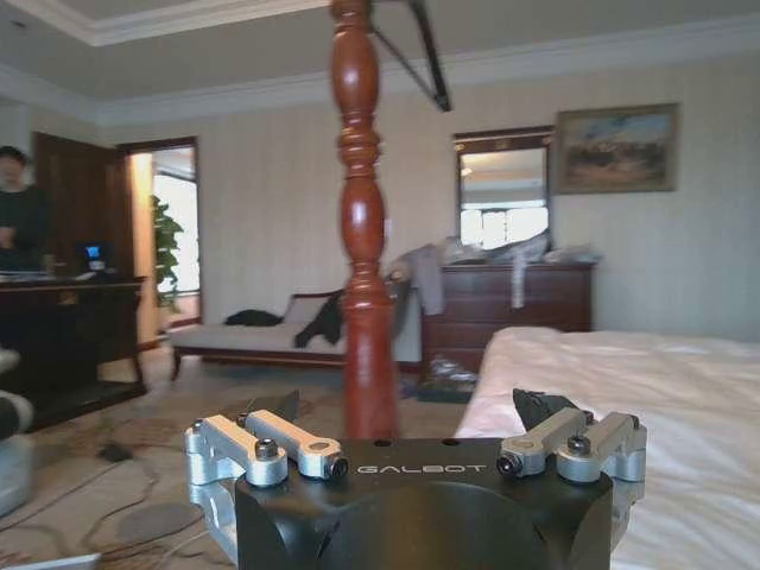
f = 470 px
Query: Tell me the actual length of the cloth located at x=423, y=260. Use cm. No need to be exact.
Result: 47 cm.
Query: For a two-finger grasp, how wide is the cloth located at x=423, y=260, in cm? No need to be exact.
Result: 21 cm.
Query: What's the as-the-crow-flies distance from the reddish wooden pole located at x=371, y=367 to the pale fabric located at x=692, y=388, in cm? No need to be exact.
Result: 65 cm.
